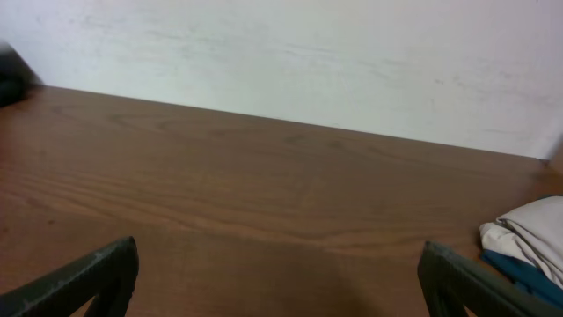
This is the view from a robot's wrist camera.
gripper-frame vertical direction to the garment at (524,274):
down
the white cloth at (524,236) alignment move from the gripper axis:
274 millimetres right, then 141 millimetres down
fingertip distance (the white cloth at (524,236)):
358 millimetres
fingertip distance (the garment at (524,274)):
350 millimetres
